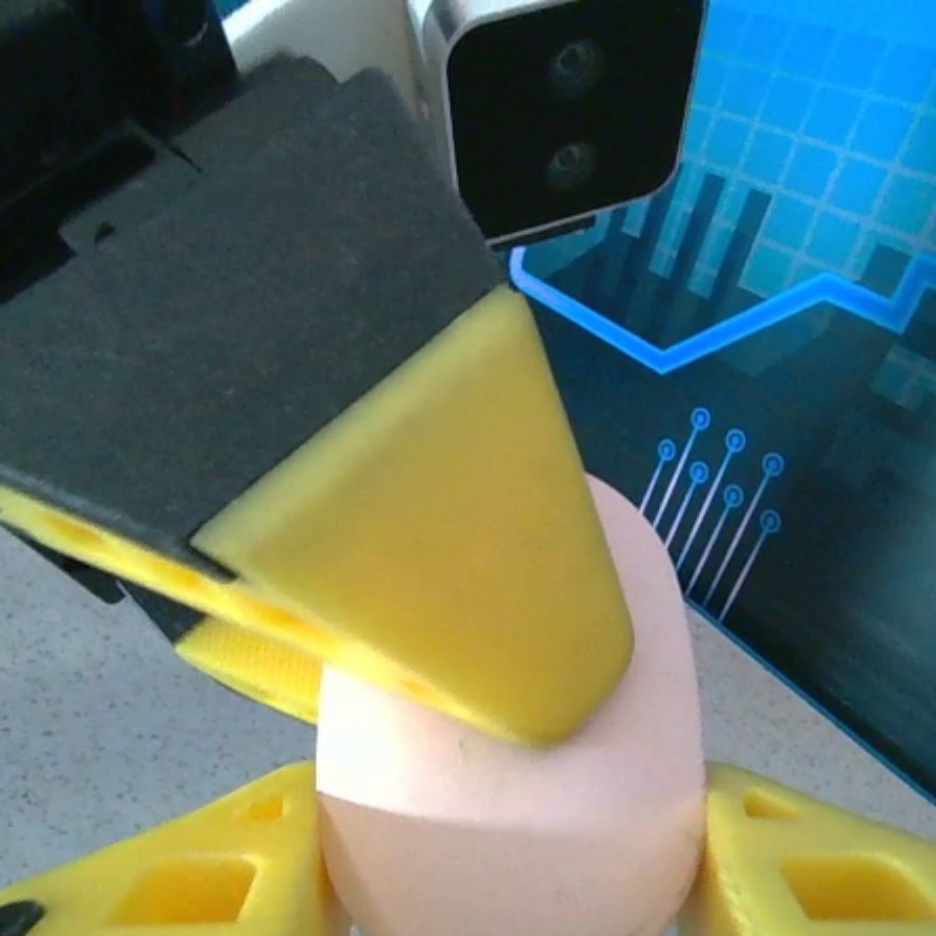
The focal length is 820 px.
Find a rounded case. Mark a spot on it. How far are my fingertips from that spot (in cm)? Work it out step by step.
Where the fingertips would meet: pixel (515, 815), depth ≈ 9.3 cm
Rounded case: pixel (522, 882), depth ≈ 7.6 cm
Ahead = object depth − fingertip depth = 7.6 − 9.3 = -1.7 cm
Right of the fingertips ≈ 0.0 cm
Down from the fingertips ≈ 0.0 cm
Straight-line distance = √(ahead² + right² + down²) = √((-1.7)² + 0.0² + 0.0²) = 1.7 cm
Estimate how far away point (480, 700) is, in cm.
7.4
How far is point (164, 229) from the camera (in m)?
0.07
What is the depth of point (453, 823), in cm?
7.7
